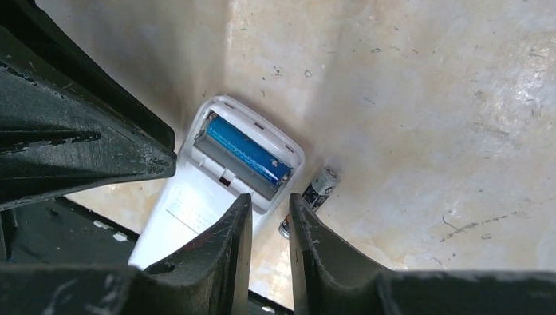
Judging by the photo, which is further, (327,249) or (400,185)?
(400,185)

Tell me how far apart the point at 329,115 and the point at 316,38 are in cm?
3.2

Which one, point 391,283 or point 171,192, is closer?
point 391,283

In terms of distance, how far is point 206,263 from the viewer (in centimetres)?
7.7

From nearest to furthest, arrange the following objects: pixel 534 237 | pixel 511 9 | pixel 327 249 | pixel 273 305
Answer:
1. pixel 327 249
2. pixel 511 9
3. pixel 534 237
4. pixel 273 305

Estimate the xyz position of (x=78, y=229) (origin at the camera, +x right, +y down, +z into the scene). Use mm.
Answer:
(-140, 51, 241)

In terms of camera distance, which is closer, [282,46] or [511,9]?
[511,9]

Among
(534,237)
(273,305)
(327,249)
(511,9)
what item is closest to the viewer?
(327,249)

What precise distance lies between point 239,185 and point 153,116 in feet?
0.172

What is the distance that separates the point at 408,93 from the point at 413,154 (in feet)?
0.086

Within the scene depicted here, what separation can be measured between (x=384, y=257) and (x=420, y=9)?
0.364 ft

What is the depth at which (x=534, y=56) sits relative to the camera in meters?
0.116

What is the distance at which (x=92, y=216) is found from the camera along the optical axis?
234mm

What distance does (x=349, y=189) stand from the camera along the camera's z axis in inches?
6.27

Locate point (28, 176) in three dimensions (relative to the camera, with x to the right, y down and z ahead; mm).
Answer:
(-97, 7, 134)

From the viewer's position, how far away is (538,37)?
4.47 inches

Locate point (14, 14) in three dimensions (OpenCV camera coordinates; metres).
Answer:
(-0.096, -0.052, 0.124)

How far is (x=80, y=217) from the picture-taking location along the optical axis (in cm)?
23.6

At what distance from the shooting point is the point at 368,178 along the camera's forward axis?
0.505 ft

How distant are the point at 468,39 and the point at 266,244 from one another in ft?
0.441

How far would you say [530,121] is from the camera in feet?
0.406

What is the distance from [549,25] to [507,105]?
2.8cm

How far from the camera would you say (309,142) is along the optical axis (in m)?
0.157
